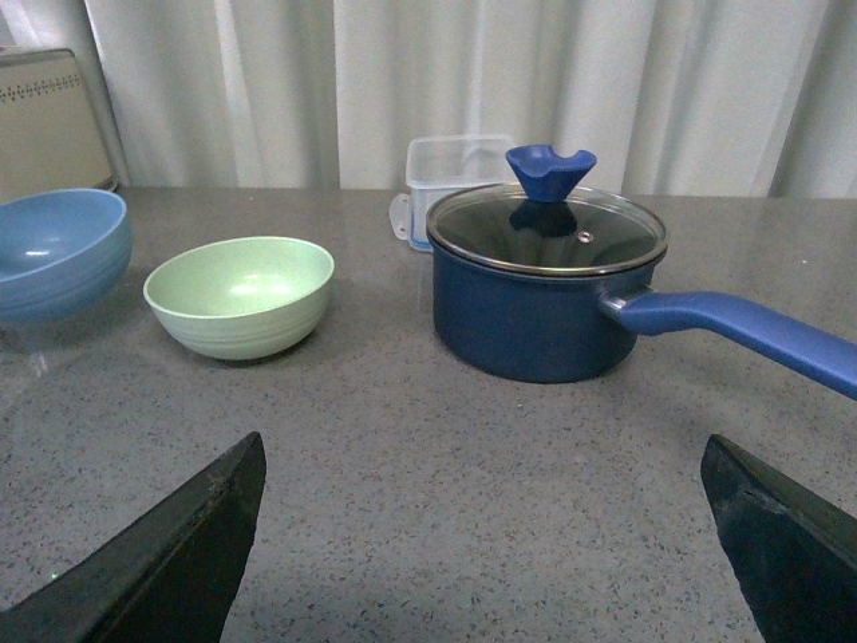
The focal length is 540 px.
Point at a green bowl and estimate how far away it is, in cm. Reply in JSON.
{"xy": [245, 298], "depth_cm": 44.4}
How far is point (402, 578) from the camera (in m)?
0.240
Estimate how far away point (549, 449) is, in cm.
31.1
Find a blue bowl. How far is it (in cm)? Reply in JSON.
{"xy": [63, 237], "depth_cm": 45.4}
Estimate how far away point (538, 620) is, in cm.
22.3
